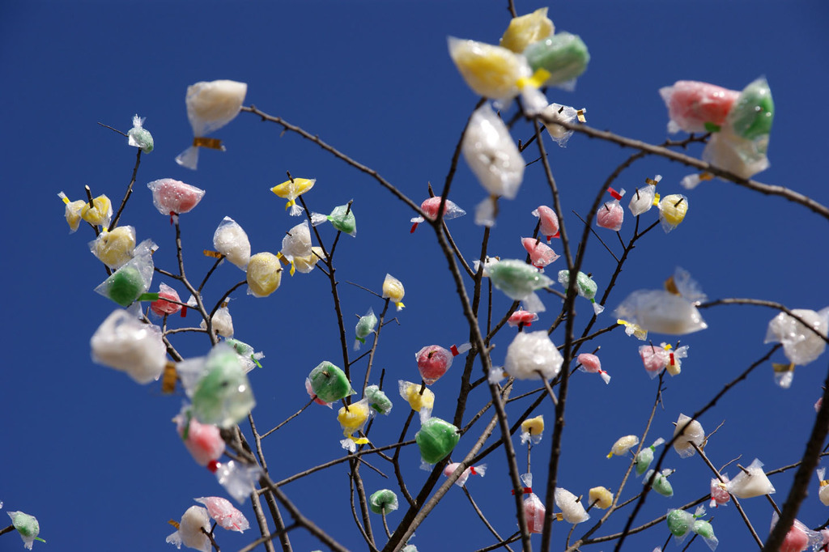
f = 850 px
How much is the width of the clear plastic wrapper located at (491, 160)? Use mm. 60
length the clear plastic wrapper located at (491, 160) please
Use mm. 130
